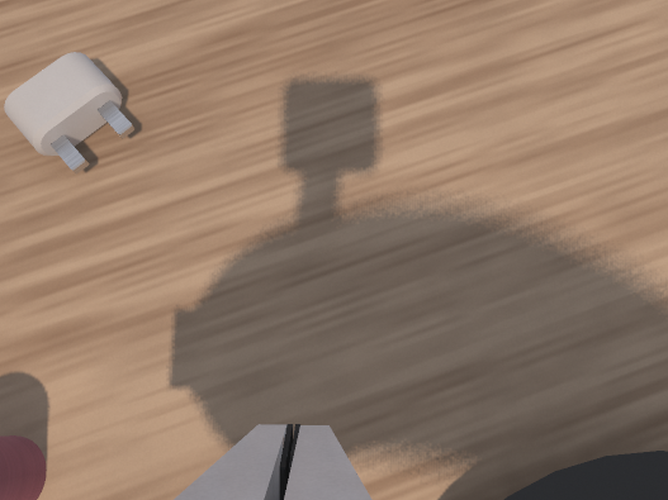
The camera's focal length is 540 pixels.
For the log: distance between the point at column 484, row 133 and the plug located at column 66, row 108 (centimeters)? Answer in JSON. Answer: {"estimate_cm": 16.0}
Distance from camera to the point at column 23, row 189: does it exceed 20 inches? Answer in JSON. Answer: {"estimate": false}
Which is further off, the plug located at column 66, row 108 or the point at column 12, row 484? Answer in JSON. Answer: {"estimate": "plug located at column 66, row 108"}
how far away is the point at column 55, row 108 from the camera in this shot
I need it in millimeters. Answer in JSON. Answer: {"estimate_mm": 199}
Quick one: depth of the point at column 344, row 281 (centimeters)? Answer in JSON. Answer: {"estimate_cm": 19.8}
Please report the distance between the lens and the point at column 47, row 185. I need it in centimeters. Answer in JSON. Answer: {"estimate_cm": 21.0}
